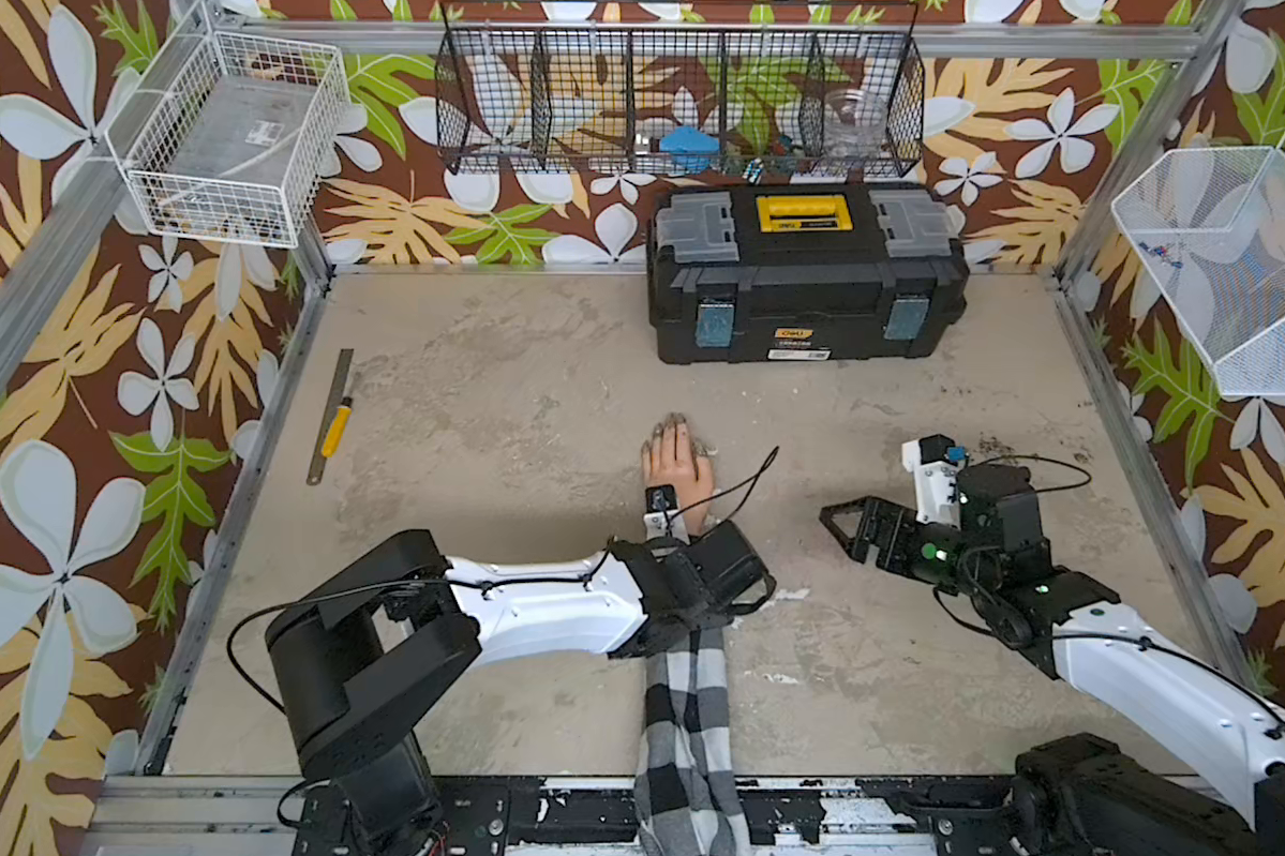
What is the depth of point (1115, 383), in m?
1.16
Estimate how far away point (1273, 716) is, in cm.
47.7
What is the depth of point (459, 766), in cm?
79.8
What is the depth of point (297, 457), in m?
1.03
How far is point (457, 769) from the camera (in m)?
0.79
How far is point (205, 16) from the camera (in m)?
0.90
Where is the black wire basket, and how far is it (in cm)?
(751, 88), 99.5 cm
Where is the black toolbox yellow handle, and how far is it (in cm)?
(817, 270), 99.0 cm
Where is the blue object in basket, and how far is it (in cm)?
(685, 144), 96.2 cm
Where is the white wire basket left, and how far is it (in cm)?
(227, 137), 86.8 cm
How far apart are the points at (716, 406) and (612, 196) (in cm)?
35.3
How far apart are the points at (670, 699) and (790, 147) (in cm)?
65.9
